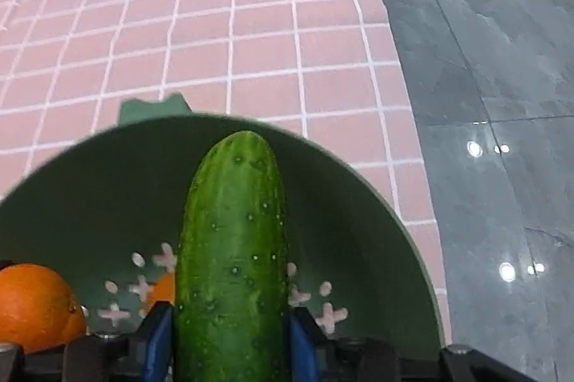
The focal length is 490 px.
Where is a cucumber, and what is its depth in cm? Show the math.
Location: (234, 284)
Edge pixels: (176, 285), (288, 282)
Size in the image = √((288 − 176)² + (285 − 282)²) = 112 px
Physical size ≈ 3.1 cm
Depth = focal length × physical size / size in the image = 490 × 3.1 / 112 = 13.6 cm
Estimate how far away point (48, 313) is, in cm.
15.5
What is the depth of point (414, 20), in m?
0.871
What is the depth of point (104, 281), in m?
0.244
